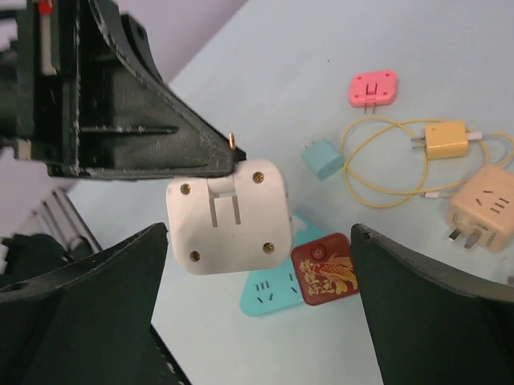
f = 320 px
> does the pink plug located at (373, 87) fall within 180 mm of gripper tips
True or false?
false
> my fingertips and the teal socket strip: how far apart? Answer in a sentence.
The distance separating the teal socket strip from the fingertips is 226 mm.
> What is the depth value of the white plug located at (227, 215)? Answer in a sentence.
From the lens, the white plug located at (227, 215) is about 162 mm away.
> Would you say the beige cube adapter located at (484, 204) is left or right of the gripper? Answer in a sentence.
To center on the beige cube adapter located at (484, 204), the arm must translate right.
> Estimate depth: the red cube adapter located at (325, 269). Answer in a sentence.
Looking through the camera, the red cube adapter located at (325, 269) is about 283 mm away.
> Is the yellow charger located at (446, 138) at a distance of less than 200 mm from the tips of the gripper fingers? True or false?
false
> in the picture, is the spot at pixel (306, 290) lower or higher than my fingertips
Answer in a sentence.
In the picture, the spot at pixel (306, 290) appears lower than the fingertips.
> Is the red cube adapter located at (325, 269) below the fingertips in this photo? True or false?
True.
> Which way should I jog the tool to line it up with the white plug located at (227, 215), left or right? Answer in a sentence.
In the photo, the white plug located at (227, 215) is found to the left of the gripper.
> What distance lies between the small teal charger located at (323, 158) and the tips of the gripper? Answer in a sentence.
Measured at the fingertips, my distance to the small teal charger located at (323, 158) is 289 mm.
